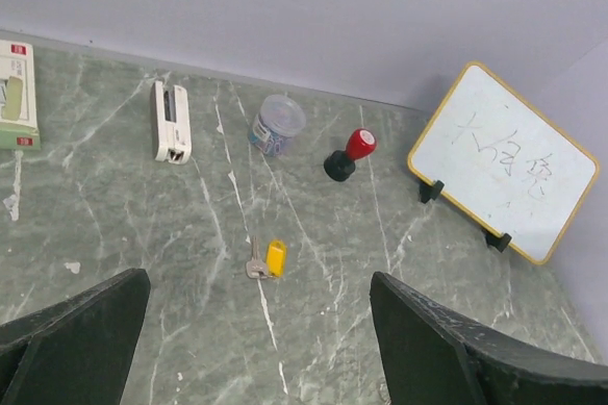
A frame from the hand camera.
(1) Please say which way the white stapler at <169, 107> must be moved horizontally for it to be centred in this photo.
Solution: Right.
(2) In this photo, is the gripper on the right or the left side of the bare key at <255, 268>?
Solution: Right.
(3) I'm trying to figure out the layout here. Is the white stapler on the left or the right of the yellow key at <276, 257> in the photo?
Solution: Left.
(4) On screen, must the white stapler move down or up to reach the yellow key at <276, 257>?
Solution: Down.
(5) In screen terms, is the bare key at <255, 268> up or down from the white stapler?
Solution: Down.
